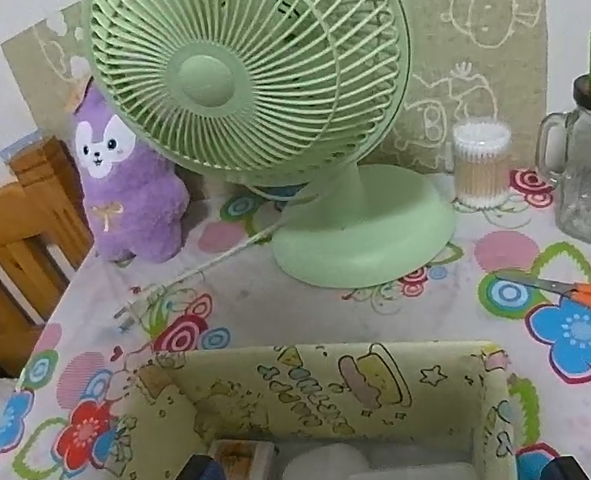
> So how far is the spot at (73, 331) from the spot at (388, 215) (inches)?
Approximately 13.5 inches
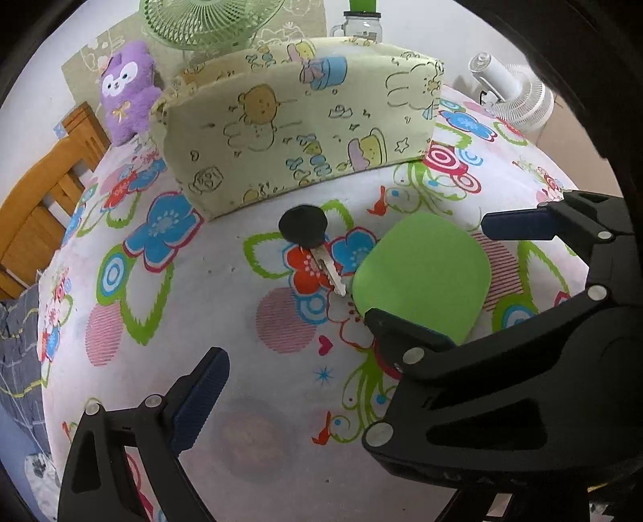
> So how far is the spot at (392, 284) from the spot at (129, 223) (inches)?
Approximately 9.6 inches
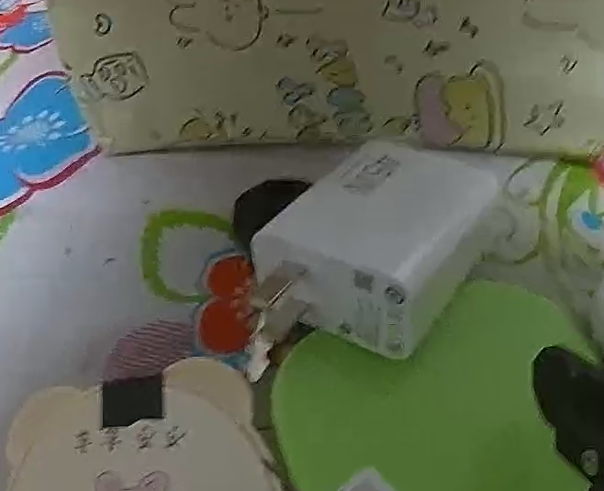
> So how far is the spot at (436, 201) from the spot at (260, 128) (inches)?
Approximately 3.0 inches
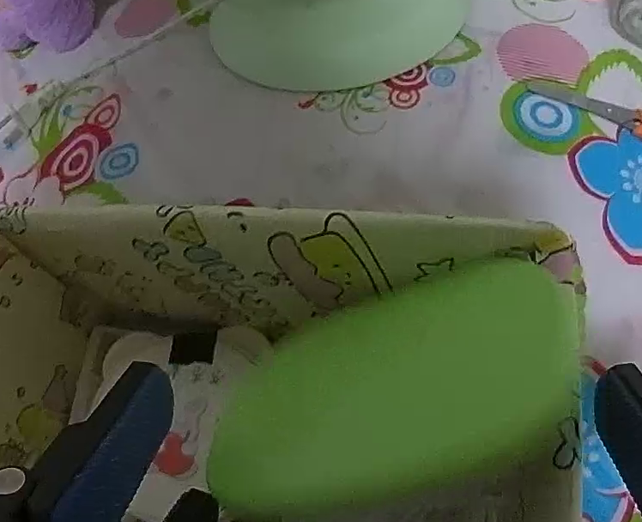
> So how far is the spot at (115, 479) from the spot at (472, 108) (inches)?
Approximately 9.8 inches
